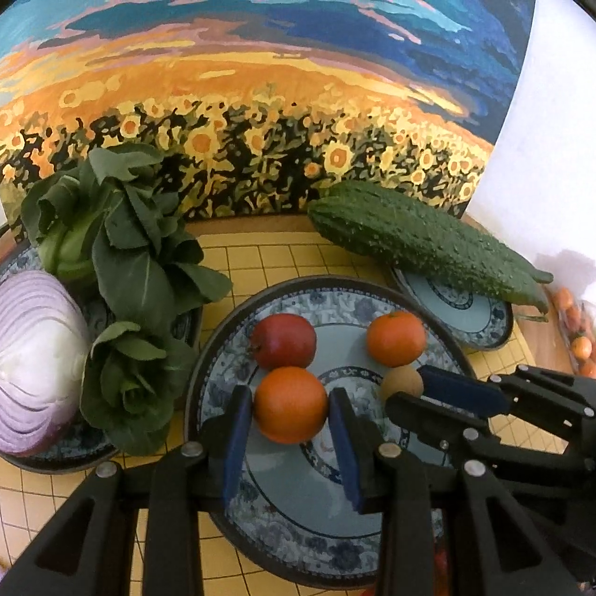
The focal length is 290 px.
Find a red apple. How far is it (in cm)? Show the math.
Location: (284, 340)
Opposite edges: (250, 343), (316, 338)
Size in pixels = sqrt((316 - 250)**2 + (343 - 338)**2) = 66 px
Real size ~ 3.1 cm
Distance from the camera = focal length * real size / size in pixels = 290 * 3.1 / 66 = 13.6 cm
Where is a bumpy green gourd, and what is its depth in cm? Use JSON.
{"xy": [370, 219], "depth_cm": 16.5}
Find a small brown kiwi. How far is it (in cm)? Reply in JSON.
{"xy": [404, 378], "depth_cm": 14.2}
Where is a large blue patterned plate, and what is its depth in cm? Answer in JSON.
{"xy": [477, 321], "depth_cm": 21.0}
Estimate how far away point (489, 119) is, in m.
0.20
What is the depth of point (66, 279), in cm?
11.7
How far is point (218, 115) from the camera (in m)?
0.15
